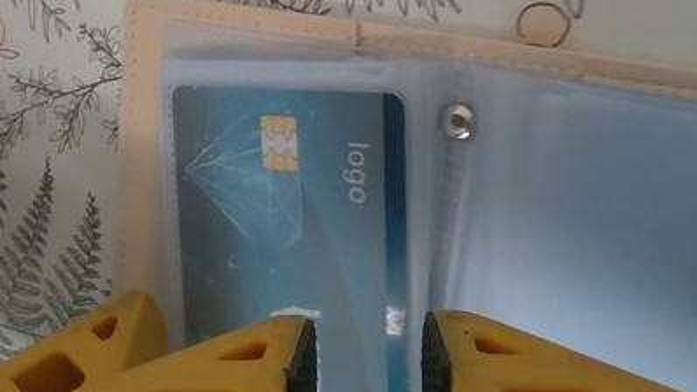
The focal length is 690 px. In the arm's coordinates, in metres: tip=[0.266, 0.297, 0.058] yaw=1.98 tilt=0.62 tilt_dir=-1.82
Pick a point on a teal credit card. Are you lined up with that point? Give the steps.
Teal credit card: at (272, 203)
Where the gripper would land if lowered straight down: (478, 259)
Gap right in the image ≈ -0.040 m
Gap up in the image ≈ 0.009 m
Image right, in the arm's axes = (cos(yaw), sin(yaw)) = (cos(1.98), sin(1.98)) = (-0.398, 0.917)
Image up, in the arm's axes = (-sin(yaw), cos(yaw)) = (-0.917, -0.398)
Move = gap right · image right + gap up · image up = -0.040 · (-0.398, 0.917) + 0.009 · (-0.917, -0.398) = (0.008, -0.040) m
Target = tip + move = (0.266, 0.297) + (0.008, -0.040) = (0.274, 0.257) m
Distance to move = √(0.008² + (-0.040)²) = 0.041 m
Lined up (within 0.02 m)? 0.041 ≥ 0.02, so no
